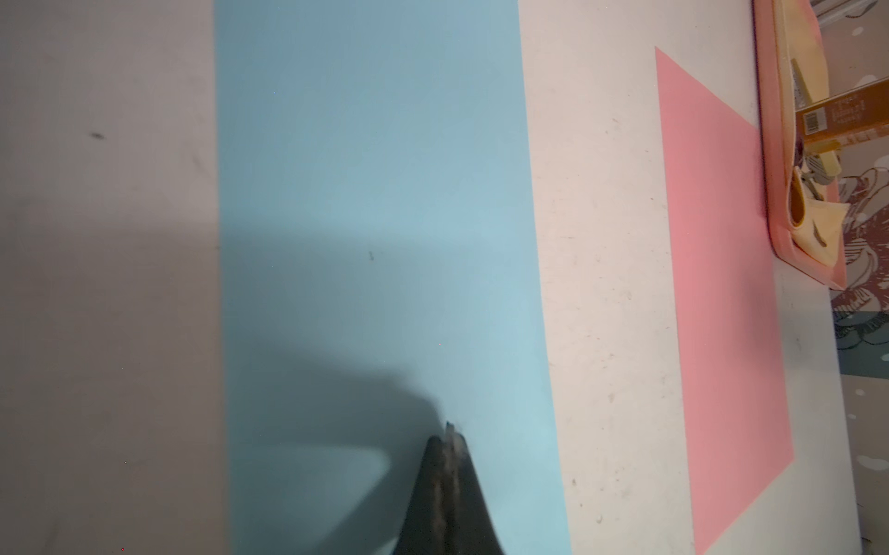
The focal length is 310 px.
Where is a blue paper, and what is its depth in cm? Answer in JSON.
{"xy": [384, 317], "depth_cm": 9.2}
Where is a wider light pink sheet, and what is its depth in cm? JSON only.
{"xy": [739, 440], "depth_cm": 22.4}
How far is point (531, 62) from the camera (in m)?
0.135
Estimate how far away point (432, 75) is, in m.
0.106
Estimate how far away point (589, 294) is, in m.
0.144
